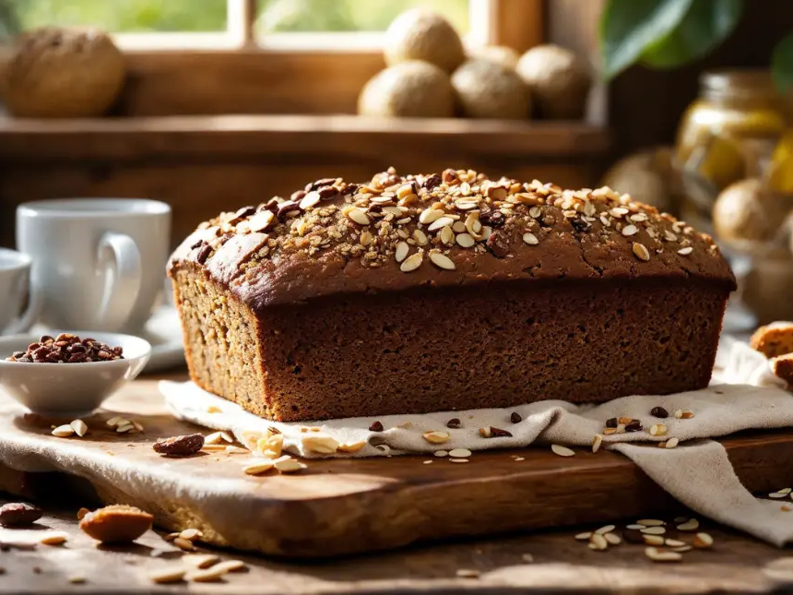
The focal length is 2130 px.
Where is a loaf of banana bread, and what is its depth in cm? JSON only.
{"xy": [447, 297], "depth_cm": 99.0}
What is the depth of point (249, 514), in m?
0.882
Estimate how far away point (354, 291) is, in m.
0.971
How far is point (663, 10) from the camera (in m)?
1.397
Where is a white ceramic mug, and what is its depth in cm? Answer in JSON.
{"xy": [96, 259], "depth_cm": 113.9}
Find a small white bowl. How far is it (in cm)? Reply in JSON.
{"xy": [57, 376], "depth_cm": 98.6}
